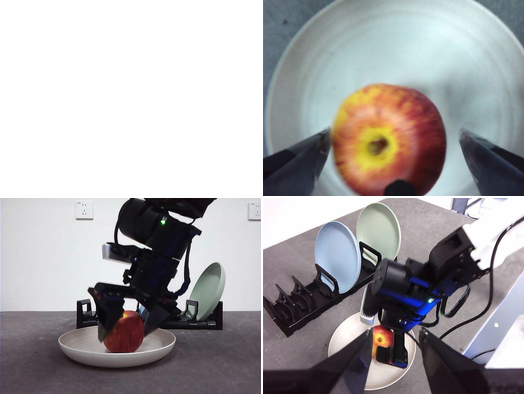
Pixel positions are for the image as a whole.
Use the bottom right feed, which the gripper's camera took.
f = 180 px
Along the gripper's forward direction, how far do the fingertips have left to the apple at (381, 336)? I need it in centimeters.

Around 24.3 centimeters

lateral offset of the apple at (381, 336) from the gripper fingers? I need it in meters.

Left by 0.033 meters

